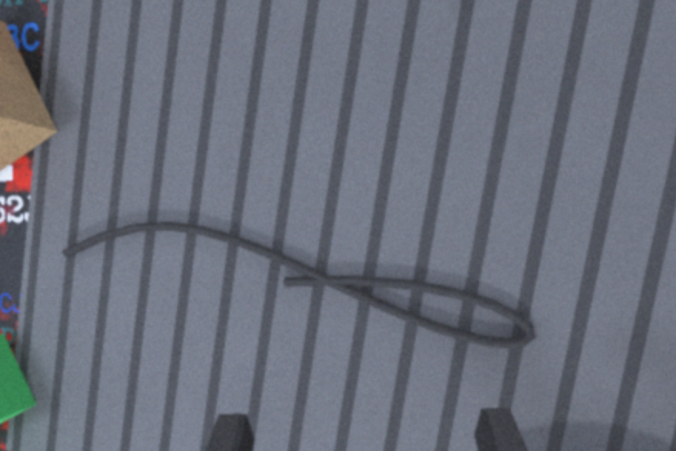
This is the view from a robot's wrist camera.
- Along the approach direction, how far must the gripper still advance to reach the spot at 150,242 (cm)? Leave out the unit.
= 13.3
- Along the approach direction, how far must the gripper still advance to reach the spot at 538,342 (cm)? Leave out the unit.
= 7.0
- Along the approach direction, how far must the gripper still advance to reach the spot at 108,191 (cm)? Leave out the unit.
= 15.5
- Am I to the right of the spot at 108,191, meaning I should slide left?
= yes
- How much do the fingers need to go left or right to get in line with the spot at 538,342 (cm)?
= right: 8.7
